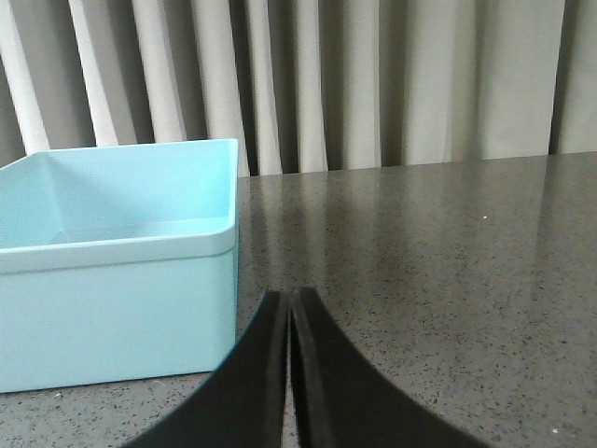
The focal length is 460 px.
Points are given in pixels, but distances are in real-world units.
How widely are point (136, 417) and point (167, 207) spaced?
0.333 m

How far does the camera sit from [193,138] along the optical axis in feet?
2.556

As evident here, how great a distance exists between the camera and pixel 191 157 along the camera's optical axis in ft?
1.839

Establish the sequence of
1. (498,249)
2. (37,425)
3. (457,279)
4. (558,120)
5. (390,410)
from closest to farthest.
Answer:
(390,410)
(37,425)
(457,279)
(498,249)
(558,120)

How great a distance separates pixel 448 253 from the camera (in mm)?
459

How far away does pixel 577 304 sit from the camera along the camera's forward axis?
1.191ft

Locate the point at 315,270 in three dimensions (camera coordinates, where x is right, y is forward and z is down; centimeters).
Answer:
(1.6, 44.0, 6.4)

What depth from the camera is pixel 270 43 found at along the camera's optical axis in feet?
2.342

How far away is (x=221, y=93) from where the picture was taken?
731mm

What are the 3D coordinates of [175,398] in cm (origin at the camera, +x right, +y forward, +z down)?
(-7.7, 28.6, 12.1)

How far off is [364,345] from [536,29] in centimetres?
64.1

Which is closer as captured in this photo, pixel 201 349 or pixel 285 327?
pixel 285 327

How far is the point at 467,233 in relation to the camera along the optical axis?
0.503 m

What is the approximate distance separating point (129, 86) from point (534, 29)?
65.2 cm

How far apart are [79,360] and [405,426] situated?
280 mm

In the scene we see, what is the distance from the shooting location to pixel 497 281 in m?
0.402

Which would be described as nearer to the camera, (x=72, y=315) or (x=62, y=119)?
(x=72, y=315)

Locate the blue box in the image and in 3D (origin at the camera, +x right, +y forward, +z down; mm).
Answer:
(117,271), at (-106, 267, 39)
